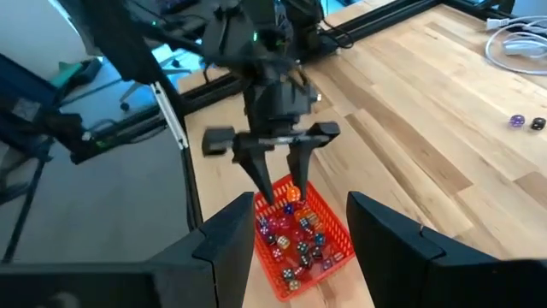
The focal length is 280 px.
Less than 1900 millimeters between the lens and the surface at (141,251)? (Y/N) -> Y
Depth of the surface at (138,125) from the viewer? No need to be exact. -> 708 millimeters
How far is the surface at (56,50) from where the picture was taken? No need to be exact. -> 2791 millimeters
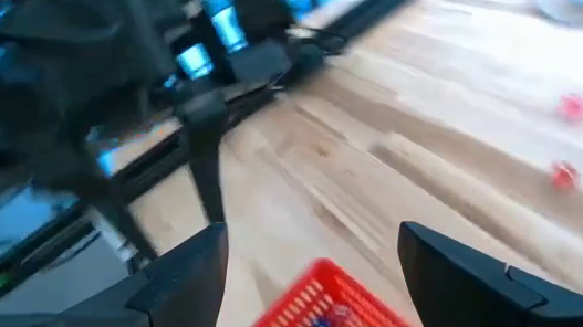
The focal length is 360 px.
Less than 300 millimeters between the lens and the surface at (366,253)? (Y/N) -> N
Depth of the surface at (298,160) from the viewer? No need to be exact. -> 497 millimeters
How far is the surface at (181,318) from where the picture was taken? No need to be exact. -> 69 millimeters
